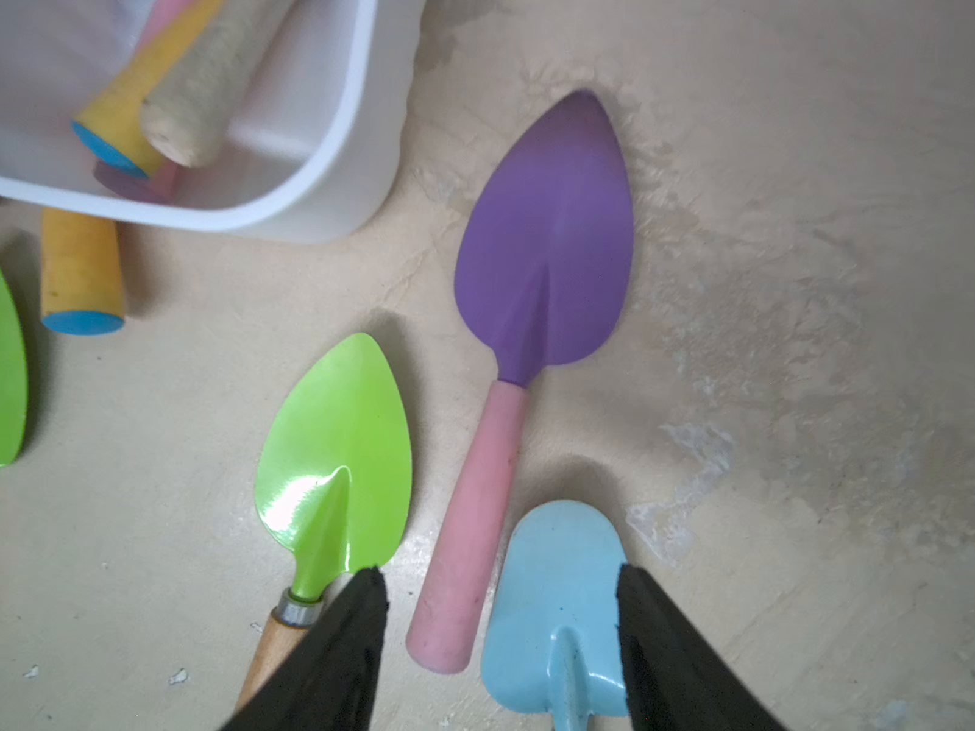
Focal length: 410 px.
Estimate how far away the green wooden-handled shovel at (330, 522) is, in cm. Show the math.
Physical size: about 6.9 cm
Edge pixels: (259, 517), (403, 529)
Size in the image = sqrt((403 - 259)^2 + (529 - 517)^2) = 144 px
Depth = focal length * physical size / size in the image = 410 * 6.9 / 144 = 19.6 cm
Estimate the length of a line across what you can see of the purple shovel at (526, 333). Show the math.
Physical size: about 22.3 cm
Edge pixels: (440, 672), (589, 91)
Size in the image = sqrt((589 - 440)^2 + (672 - 91)^2) = 600 px
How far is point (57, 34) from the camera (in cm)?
17.7
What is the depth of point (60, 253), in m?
0.18
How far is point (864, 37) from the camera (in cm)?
17.6
